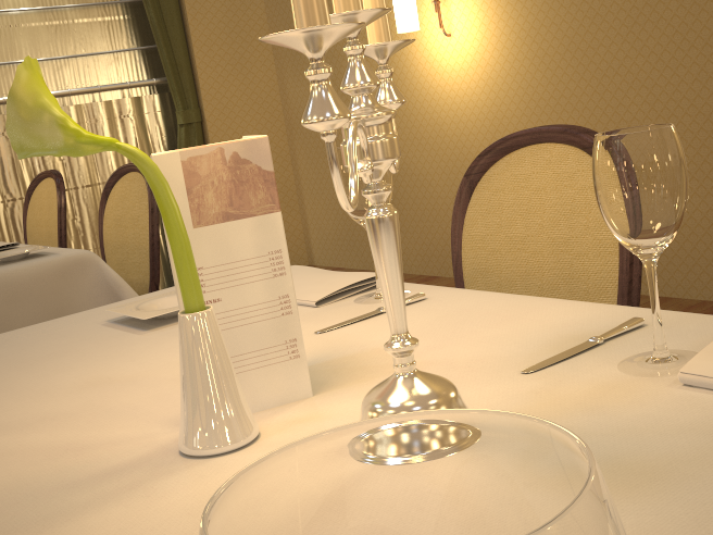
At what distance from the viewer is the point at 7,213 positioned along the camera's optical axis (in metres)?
5.51

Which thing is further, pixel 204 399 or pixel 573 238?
pixel 573 238

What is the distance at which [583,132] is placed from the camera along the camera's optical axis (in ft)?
5.19

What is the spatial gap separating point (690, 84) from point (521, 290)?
2444 mm

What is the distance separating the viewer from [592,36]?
13.4 feet

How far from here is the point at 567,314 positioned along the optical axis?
116cm

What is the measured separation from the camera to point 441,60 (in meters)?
4.92

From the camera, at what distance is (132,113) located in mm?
5882

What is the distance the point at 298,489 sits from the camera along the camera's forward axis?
0.21 m

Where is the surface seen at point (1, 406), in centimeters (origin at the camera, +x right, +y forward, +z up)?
(-42, 119, -16)

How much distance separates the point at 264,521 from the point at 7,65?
5.77 meters

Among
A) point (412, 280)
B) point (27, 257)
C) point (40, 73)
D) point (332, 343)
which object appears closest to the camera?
point (40, 73)

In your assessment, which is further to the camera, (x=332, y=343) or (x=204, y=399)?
(x=332, y=343)

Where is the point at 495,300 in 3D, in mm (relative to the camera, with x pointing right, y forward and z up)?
(187, 1297, -45)

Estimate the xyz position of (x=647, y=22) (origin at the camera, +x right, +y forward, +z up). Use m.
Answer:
(1.19, 3.85, 1.00)

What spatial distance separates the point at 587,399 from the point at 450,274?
4.42m

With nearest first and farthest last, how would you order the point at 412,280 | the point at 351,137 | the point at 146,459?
the point at 351,137 → the point at 146,459 → the point at 412,280

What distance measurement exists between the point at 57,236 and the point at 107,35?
2497 mm

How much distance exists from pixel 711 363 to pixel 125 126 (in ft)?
17.7

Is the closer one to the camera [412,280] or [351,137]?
[351,137]

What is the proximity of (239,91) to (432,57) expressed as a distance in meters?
1.59

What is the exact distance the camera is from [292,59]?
6.04 meters

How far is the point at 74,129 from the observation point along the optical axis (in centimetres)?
84
